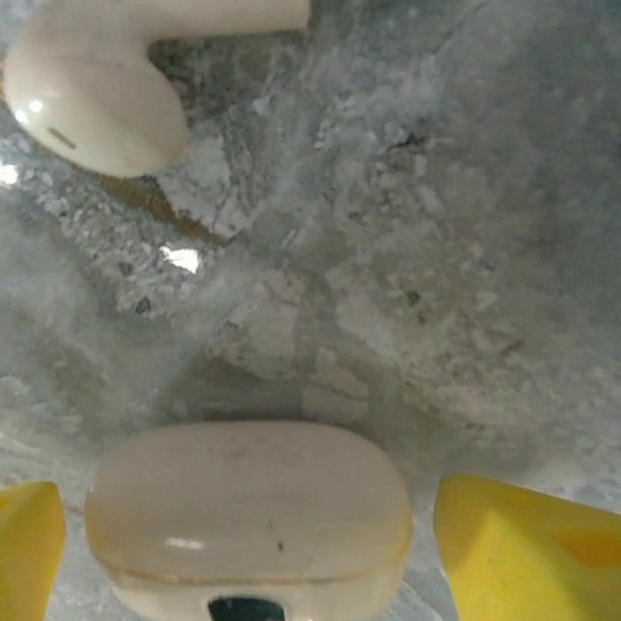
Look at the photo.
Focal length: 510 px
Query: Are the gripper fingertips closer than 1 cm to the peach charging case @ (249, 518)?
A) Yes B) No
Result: B) No
